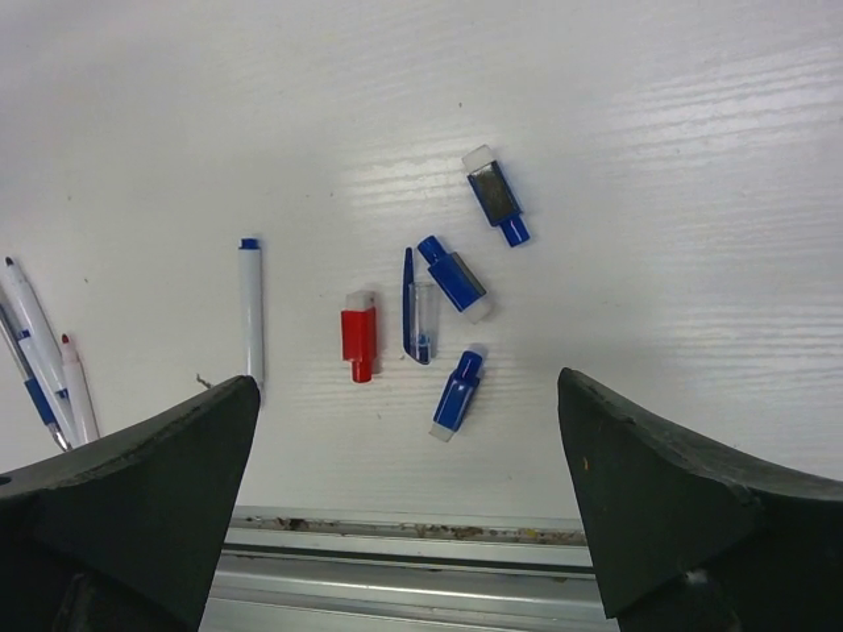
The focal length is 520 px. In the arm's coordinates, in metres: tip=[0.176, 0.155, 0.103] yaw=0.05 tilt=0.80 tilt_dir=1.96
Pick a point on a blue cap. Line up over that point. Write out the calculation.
Blue cap: at (461, 387)
Going straight down, the gripper lands at: (473, 340)
Offset right in the image ≈ -0.003 m
Offset up in the image ≈ -0.019 m
Image right, in the arm's axes = (cos(yaw), sin(yaw)) = (cos(0.05), sin(0.05)) = (0.999, 0.050)
Image up, in the arm's axes = (-sin(yaw), cos(yaw)) = (-0.050, 0.999)
Move = offset right * image right + offset up * image up = -0.003 * (0.999, 0.050) + (-0.019) * (-0.050, 0.999) = (-0.002, -0.019) m
New position = tip + move = (0.176, 0.155) + (-0.002, -0.019) = (0.174, 0.136) m
Length of the move = sqrt((-0.002)^2 + (-0.019)^2) = 0.019 m
Lined up already (within 0.02 m)? 0.019 < 0.02, so yes
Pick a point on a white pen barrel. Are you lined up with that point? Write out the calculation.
White pen barrel: at (250, 249)
Going straight down, the gripper lands at: (473, 340)
Offset right in the image ≈ -0.108 m
Offset up in the image ≈ 0.040 m
Image right, in the arm's axes = (cos(yaw), sin(yaw)) = (cos(0.05), sin(0.05)) = (0.999, 0.050)
Image up, in the arm's axes = (-sin(yaw), cos(yaw)) = (-0.050, 0.999)
Move = offset right * image right + offset up * image up = -0.108 * (0.999, 0.050) + 0.040 * (-0.050, 0.999) = (-0.110, 0.035) m
New position = tip + move = (0.176, 0.155) + (-0.110, 0.035) = (0.066, 0.190) m
Length of the move = sqrt((-0.110)^2 + 0.035^2) = 0.115 m
Lined up (within 0.02 m)? 0.115 >= 0.02, so no
